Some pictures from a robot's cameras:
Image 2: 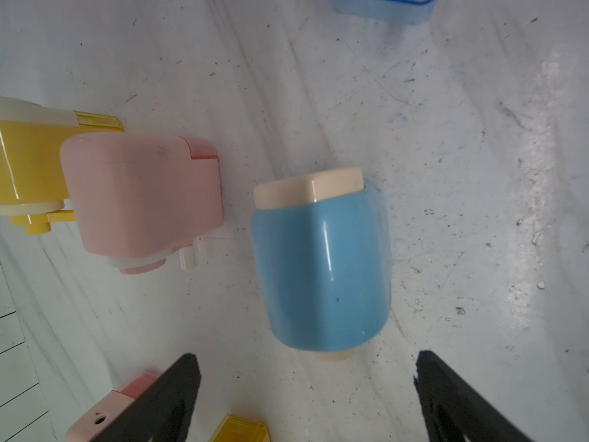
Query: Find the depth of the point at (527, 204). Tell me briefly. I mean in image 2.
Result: Maybe 13.1 cm.
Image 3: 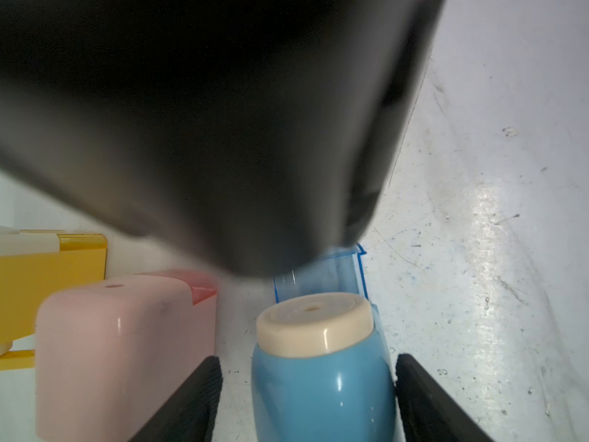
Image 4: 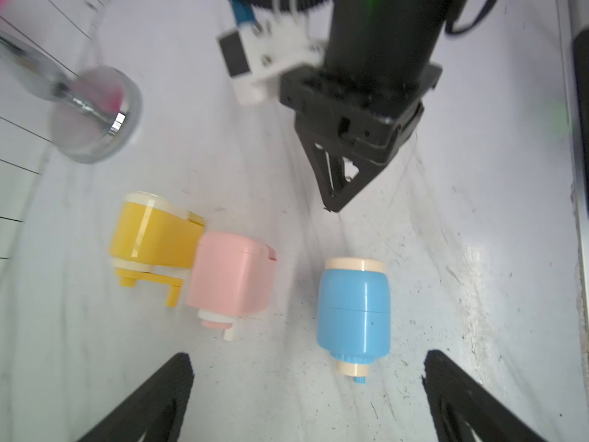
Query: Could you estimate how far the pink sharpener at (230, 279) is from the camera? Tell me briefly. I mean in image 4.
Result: The pink sharpener at (230, 279) sits about 20.4 cm away.
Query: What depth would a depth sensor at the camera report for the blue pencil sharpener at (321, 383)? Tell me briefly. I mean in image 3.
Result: About 6.8 cm from the camera.
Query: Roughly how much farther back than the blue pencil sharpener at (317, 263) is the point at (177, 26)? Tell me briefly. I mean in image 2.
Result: That's about 8.3 cm.
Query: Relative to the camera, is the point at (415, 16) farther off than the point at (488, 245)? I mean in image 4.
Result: no
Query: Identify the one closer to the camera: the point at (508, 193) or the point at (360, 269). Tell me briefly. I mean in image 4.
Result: The point at (360, 269) is closest.
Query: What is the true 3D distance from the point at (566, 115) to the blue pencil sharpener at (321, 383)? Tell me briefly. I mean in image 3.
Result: My estimate is 18.0 cm.
